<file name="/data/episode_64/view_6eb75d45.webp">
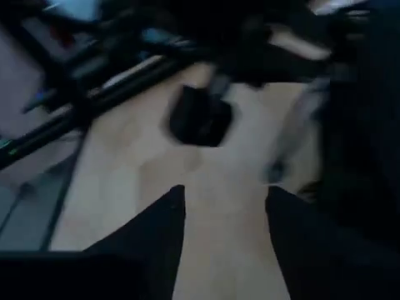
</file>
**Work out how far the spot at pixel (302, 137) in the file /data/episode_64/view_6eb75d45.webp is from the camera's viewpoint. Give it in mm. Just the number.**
264

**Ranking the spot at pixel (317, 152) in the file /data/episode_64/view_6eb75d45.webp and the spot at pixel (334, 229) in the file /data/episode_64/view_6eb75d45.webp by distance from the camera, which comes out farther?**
spot at pixel (317, 152) in the file /data/episode_64/view_6eb75d45.webp

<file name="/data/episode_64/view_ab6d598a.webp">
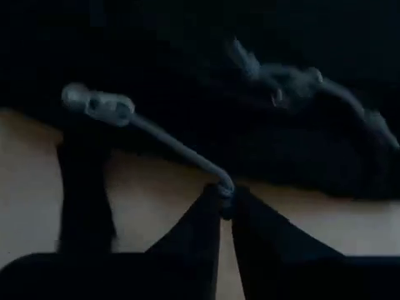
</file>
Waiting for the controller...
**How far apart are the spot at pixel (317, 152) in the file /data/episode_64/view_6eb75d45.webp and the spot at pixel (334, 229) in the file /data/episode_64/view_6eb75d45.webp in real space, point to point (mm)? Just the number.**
185

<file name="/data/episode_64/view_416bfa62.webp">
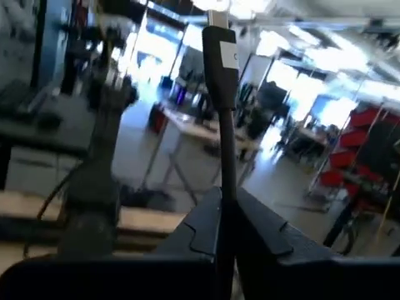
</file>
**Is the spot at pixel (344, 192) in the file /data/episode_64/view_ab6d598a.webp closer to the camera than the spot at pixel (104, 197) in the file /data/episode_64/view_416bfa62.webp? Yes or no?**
Yes

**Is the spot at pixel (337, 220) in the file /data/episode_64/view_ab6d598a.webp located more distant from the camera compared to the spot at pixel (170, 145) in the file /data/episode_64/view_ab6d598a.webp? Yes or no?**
Yes

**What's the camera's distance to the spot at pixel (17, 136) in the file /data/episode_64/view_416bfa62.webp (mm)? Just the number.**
890

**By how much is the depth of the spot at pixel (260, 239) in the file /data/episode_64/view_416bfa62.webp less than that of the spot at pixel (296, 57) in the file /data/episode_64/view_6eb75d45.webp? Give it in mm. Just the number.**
109

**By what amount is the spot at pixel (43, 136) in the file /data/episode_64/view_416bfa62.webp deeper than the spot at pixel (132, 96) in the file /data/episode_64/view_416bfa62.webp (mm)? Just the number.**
439

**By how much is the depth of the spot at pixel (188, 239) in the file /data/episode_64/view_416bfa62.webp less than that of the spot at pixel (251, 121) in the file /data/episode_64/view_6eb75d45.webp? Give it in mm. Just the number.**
253

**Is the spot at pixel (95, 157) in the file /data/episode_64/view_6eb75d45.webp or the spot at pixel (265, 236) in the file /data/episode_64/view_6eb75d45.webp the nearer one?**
spot at pixel (265, 236) in the file /data/episode_64/view_6eb75d45.webp

